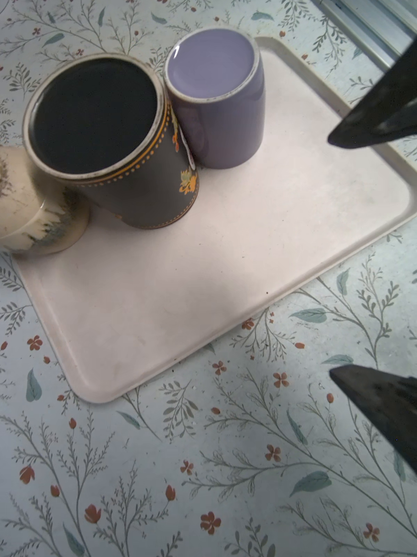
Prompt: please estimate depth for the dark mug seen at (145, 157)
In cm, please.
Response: roughly 15.2 centimeters

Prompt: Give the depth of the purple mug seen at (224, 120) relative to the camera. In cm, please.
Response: roughly 18.6 centimeters

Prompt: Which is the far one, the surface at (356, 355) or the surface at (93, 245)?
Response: the surface at (93, 245)

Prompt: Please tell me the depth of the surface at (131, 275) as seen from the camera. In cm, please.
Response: roughly 25.8 centimeters

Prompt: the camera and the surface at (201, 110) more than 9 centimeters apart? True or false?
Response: true

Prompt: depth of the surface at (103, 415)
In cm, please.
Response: roughly 25.1 centimeters

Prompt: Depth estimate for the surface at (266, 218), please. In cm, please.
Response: roughly 24.2 centimeters

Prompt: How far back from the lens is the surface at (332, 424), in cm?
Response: roughly 22.1 centimeters

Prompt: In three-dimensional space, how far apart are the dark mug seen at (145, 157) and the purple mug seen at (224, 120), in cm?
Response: roughly 8.1 centimeters

